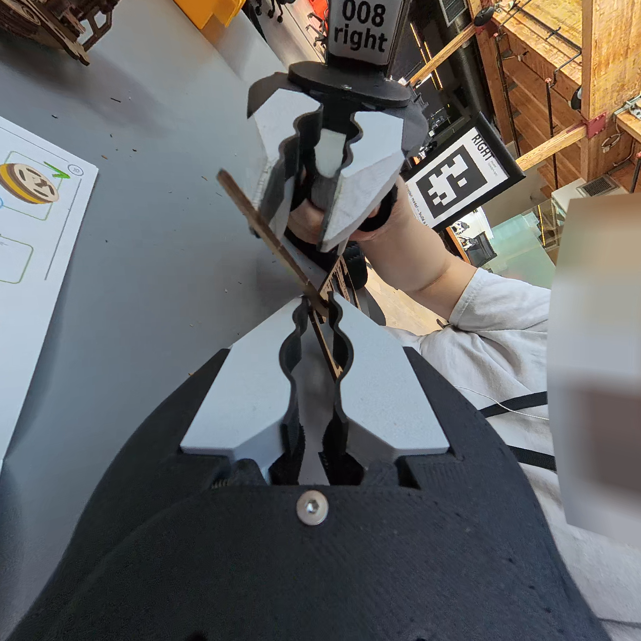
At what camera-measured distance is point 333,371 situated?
0.221m

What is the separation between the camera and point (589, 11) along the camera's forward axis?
2.956 metres

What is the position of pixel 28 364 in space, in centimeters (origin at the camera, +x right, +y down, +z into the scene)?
(-11.2, 1.7, 10.3)

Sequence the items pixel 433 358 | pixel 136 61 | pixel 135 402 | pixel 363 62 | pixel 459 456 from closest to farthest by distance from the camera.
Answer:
pixel 459 456
pixel 135 402
pixel 363 62
pixel 136 61
pixel 433 358

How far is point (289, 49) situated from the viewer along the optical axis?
3.422 m

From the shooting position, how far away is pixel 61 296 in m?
0.121

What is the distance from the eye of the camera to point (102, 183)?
6.11 inches

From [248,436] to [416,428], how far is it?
1.66 inches

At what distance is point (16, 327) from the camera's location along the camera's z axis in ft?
0.343

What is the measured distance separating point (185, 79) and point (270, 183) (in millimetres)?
265

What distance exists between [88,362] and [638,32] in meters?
5.762

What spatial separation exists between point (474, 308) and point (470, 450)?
0.398 m

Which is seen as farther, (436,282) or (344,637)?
(436,282)

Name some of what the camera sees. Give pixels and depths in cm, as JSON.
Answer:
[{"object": "grey table", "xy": [139, 277], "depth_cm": 15.1}, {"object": "thin wooden sheet", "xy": [263, 225], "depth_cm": 9.4}, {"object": "part-built wooden model", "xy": [45, 27], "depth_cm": 14.0}]

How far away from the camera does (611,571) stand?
0.764ft

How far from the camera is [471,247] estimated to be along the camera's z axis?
3.263m

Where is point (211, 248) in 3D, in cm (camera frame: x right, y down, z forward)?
(-8.2, -5.4, 20.1)

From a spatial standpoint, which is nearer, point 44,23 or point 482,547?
point 482,547
